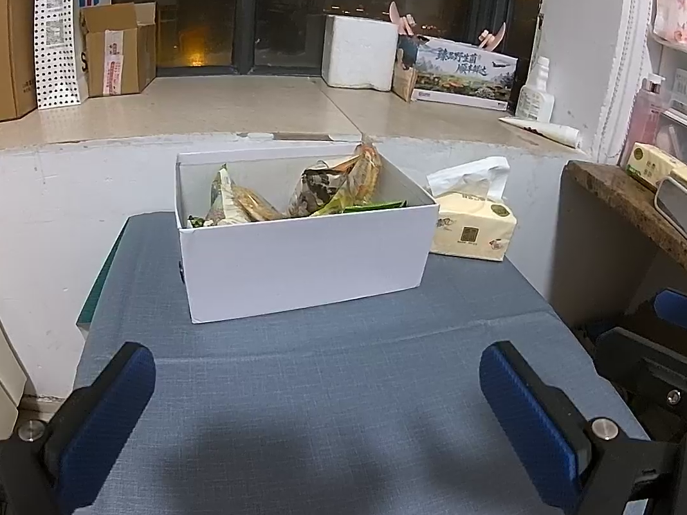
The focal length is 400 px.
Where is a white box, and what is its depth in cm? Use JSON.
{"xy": [279, 265], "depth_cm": 40.1}
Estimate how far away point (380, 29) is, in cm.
86.2
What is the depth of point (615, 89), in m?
0.643
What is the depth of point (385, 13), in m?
1.024
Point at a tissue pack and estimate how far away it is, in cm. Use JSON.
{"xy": [475, 227], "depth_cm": 53.3}
